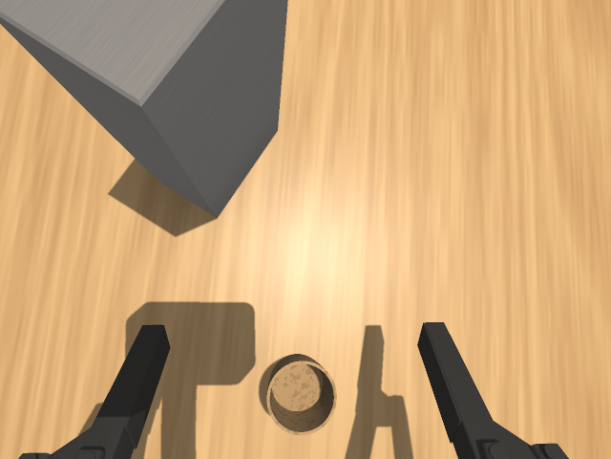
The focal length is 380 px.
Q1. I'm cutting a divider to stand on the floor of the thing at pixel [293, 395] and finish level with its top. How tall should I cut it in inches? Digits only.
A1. 0.9

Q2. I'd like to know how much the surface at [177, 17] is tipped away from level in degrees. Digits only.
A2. 0

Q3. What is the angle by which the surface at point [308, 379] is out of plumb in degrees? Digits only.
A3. 90

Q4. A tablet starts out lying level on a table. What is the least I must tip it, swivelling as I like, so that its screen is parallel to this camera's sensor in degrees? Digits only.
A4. 11

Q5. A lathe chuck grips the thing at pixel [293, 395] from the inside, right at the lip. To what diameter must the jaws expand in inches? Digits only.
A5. 1.1

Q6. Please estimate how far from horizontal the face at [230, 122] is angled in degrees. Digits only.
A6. 90

